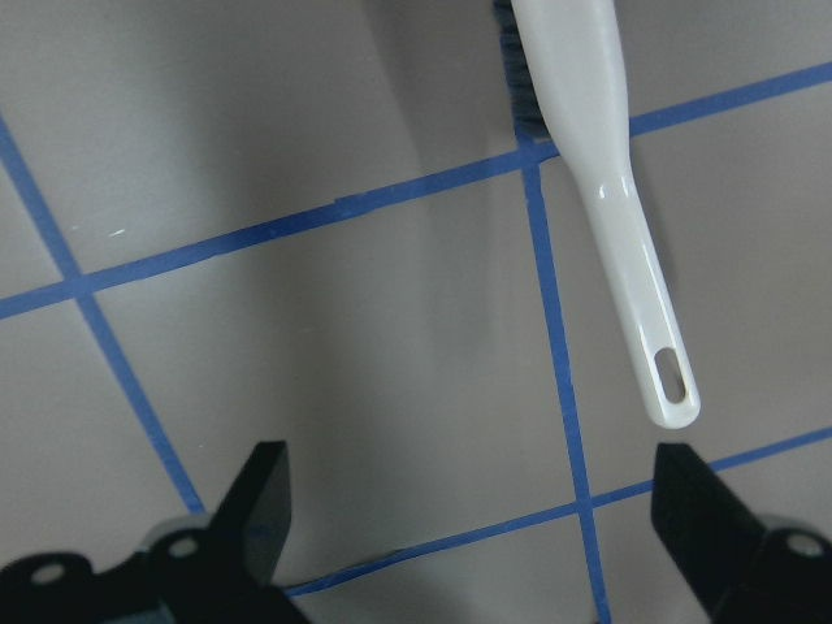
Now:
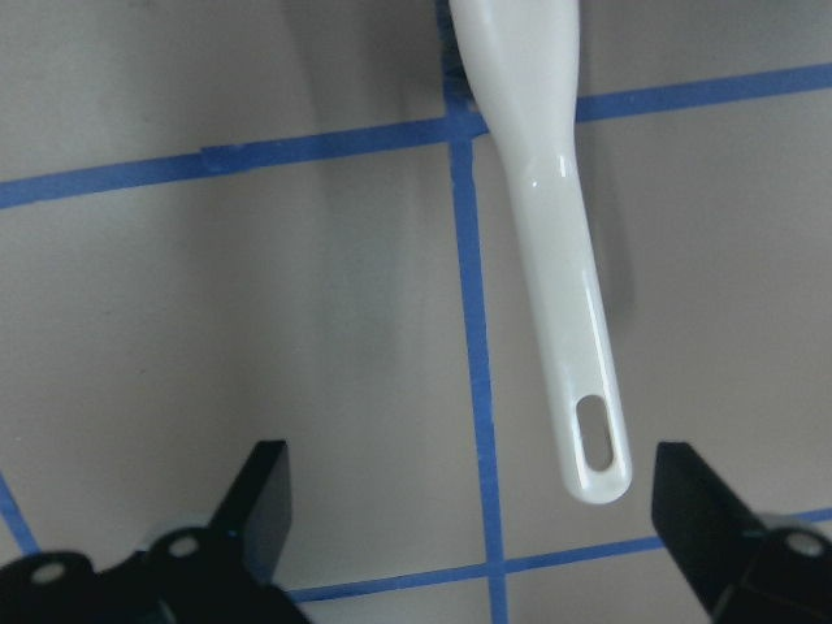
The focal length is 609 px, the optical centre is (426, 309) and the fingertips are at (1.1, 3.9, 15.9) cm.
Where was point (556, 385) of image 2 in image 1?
[636, 343]
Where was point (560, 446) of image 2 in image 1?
[644, 388]
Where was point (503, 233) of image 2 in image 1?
[568, 232]
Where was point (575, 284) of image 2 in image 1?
[642, 265]
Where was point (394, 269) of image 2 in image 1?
[486, 272]
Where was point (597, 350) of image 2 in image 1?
[664, 316]
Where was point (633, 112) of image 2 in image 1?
[661, 126]
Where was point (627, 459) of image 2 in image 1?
[695, 393]
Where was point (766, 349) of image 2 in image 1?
[783, 295]
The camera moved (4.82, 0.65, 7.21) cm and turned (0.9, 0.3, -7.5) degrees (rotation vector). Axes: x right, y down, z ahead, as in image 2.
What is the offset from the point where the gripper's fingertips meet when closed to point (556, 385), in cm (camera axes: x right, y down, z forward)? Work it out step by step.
In image 1: (636, 343)
Lens distortion: small
Corrected for the turn = (636, 343) rotated by (-0.9, -0.3, 7.5) degrees = (626, 379)
Shift in x = 626 - 556 = 70 px
Pixels from centre = 626 - 426 = 200 px
Depth = (focal length × move right - pixels from centre × move ahead) / shift = (609 × 4.82 - 200 × 7.21) / 70 = (2935.38 - 1442) / 70 = 1493.38 / 70 = 21.3 cm
Right of the camera = (x - centre x) × depth / focal length = (556 - 426) × 21.3 / 609 = 4.5 cm
Down from the camera = (y - centre y) × depth / focal length = (385 - 309) × 21.3 / 609 = 2.7 cm
Offset = (right, down, depth) - fingertips = (4.5, 2.7, 21.3) - (1.1, 3.9, 15.9) = (3.4, -1.2, 5.4) cm
If I closed now, would that point be between the fingertips? no
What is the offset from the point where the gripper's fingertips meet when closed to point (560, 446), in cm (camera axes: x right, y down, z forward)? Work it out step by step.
In image 1: (644, 388)
Lens distortion: small
Corrected for the turn = (644, 388) rotated by (-0.9, -0.3, 7.5) degrees = (628, 425)
Shift in x = 628 - 560 = 68 px
Pixels from centre = 628 - 426 = 202 px
Depth = (focal length × move right - pixels from centre × move ahead) / shift = (609 × 4.82 - 202 × 7.21) / 68 = (2935.38 - 1456.42) / 68 = 1478.96 / 68 = 21.7 cm
Right of the camera = (x - centre x) × depth / focal length = (560 - 426) × 21.7 / 609 = 4.8 cm
Down from the camera = (y - centre y) × depth / focal length = (446 - 309) × 21.7 / 609 = 4.9 cm
Offset = (right, down, depth) - fingertips = (4.8, 4.9, 21.7) - (1.1, 3.9, 15.9) = (3.7, 1.0, 5.8) cm
If I closed now, would that point be between the fingertips? no
